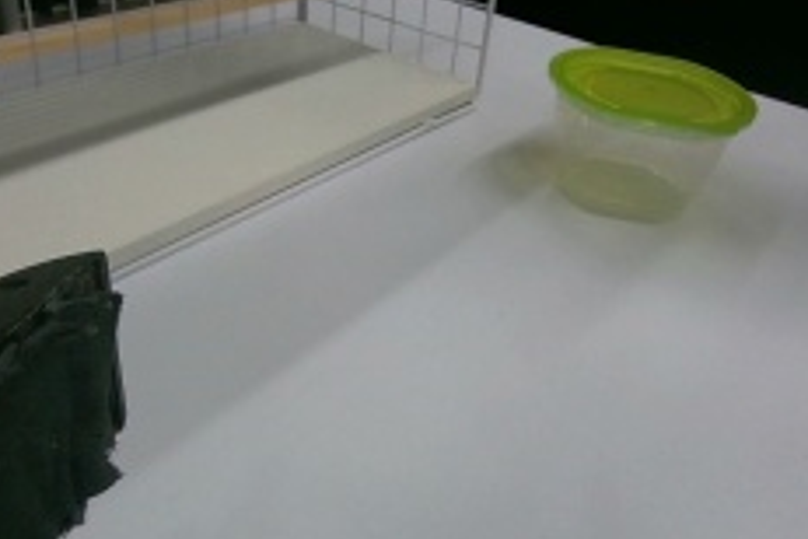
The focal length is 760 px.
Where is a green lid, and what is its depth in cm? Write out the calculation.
Position in the image: (634, 89)
Opposite edges: (549, 73), (752, 107)
Size in the image = sqrt((752 - 549)**2 + (107 - 73)**2) = 206 px
True size ~ 9.8 cm
Depth = focal length * true size / size in the image = 760 * 9.8 / 206 = 36.2 cm
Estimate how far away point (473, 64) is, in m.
0.547
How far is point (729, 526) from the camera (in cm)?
23.5
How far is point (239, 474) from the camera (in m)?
0.230
